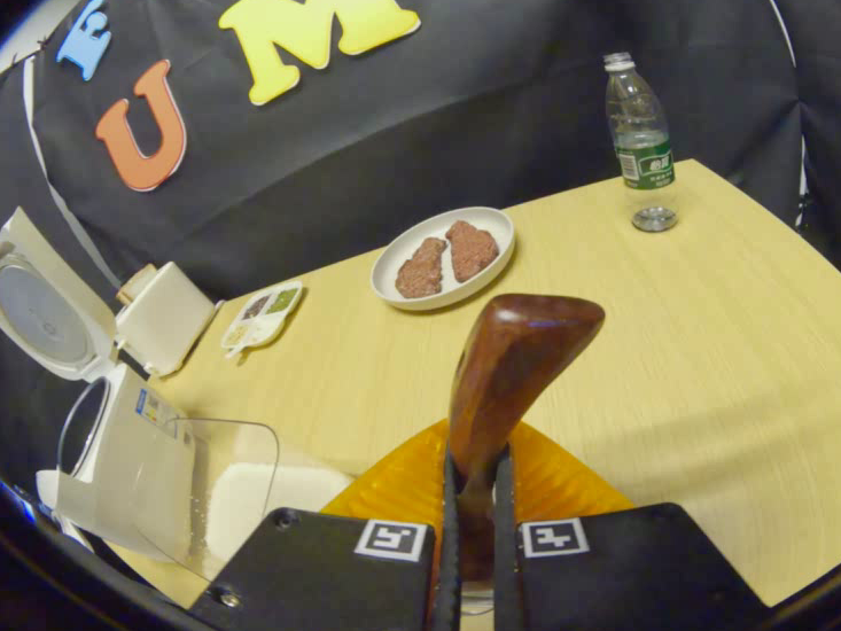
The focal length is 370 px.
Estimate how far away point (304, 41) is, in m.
0.49
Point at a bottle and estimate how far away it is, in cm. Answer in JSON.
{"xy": [633, 107], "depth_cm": 29.9}
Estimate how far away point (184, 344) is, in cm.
55.7
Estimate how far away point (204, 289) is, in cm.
75.7
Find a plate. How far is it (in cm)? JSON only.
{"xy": [481, 216], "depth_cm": 50.5}
